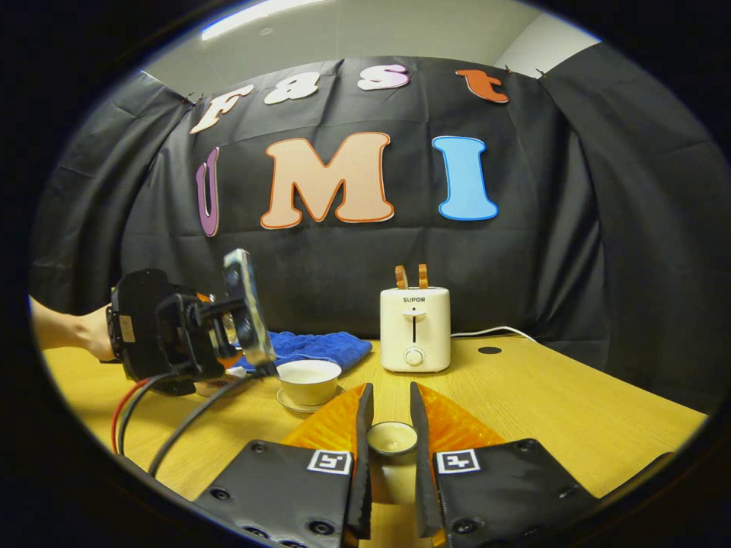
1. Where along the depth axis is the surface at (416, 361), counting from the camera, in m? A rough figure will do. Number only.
0.39
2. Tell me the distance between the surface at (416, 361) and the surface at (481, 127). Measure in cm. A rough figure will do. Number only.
80
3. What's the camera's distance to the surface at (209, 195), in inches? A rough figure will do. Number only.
26
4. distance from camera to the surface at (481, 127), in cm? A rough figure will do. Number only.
59
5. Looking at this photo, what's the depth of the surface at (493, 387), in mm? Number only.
305
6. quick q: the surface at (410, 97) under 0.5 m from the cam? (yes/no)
No
